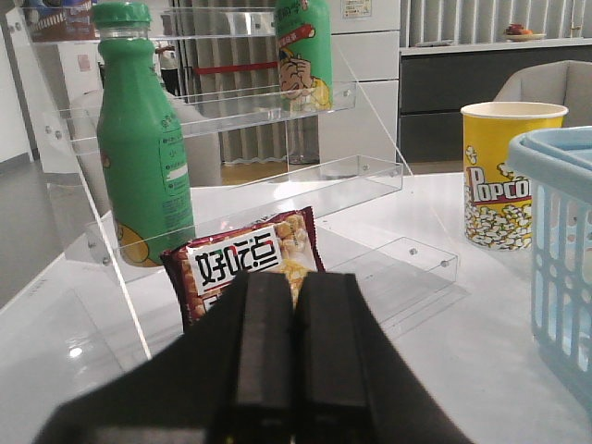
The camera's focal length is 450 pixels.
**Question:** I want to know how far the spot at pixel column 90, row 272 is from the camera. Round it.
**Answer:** Roughly 24 in from the viewpoint.

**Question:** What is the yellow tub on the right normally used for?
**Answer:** Holding popcorn

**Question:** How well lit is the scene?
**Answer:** Evenly and fairly brightly lit

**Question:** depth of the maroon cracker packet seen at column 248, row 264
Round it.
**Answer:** Close to 15 in.

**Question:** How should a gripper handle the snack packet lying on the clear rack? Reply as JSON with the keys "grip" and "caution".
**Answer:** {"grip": "pinch it gently by an edge", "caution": "avoid squeezing hard, as the contents may get crushed"}

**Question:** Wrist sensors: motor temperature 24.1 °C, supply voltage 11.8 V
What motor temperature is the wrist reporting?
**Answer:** The motor temperature is 24.1 °C.

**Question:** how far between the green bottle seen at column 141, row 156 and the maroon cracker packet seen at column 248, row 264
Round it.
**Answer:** Close to 5 in.

